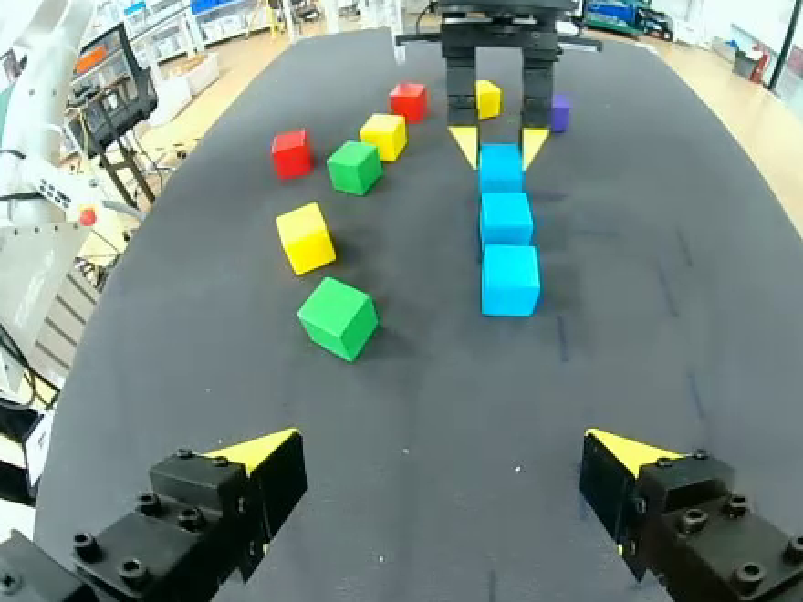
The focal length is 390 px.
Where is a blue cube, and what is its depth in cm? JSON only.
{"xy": [508, 267], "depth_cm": 21.1}
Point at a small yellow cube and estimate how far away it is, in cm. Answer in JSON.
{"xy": [302, 227], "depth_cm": 23.0}
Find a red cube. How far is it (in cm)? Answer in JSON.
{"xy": [406, 99], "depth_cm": 33.3}
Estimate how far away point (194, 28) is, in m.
2.65
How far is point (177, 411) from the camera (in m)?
0.19
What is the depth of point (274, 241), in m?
0.27
